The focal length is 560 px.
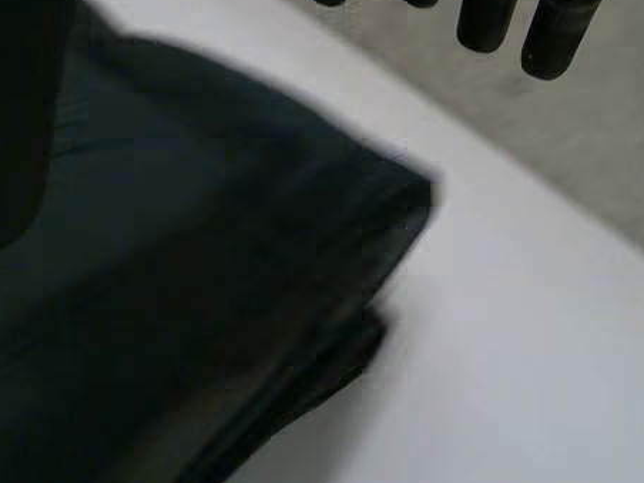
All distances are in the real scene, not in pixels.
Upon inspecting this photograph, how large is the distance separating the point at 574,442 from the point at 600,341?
119mm

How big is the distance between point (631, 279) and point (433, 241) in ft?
0.786

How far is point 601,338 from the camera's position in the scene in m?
0.509

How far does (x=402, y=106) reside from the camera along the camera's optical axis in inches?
24.70

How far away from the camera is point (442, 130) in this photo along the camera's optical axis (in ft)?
2.058

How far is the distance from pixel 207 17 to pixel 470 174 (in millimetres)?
325

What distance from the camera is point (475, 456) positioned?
38.0 centimetres

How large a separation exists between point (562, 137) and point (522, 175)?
0.059m

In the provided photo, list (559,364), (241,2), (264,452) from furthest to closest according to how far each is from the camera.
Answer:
(241,2) > (559,364) > (264,452)

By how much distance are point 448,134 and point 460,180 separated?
76 mm

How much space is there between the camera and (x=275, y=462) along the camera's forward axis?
32.5 cm

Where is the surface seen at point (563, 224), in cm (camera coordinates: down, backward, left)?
(-1.9, -59.9, -25.6)

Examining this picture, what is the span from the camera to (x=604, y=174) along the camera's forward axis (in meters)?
0.608

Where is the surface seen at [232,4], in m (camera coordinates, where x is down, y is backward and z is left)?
(-0.271, -0.622, 0.102)

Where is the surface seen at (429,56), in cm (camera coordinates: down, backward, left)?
(-21.9, -65.1, -12.7)

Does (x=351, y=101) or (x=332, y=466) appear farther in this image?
(x=351, y=101)

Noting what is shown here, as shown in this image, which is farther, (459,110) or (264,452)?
(459,110)

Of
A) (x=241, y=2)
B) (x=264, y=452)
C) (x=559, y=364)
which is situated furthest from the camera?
(x=241, y=2)

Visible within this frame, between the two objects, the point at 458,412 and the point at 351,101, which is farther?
the point at 351,101

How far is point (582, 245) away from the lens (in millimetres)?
587

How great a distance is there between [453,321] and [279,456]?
18.4 centimetres

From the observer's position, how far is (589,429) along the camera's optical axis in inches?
17.13

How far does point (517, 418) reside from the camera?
41.5cm
